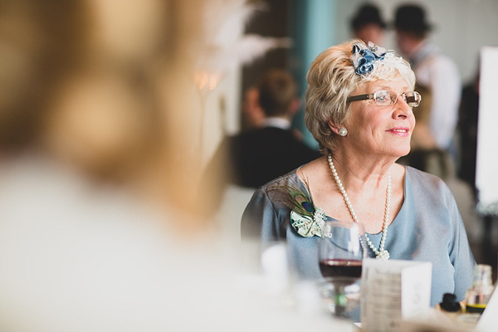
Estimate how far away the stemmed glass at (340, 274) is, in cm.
221.4
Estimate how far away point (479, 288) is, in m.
2.404
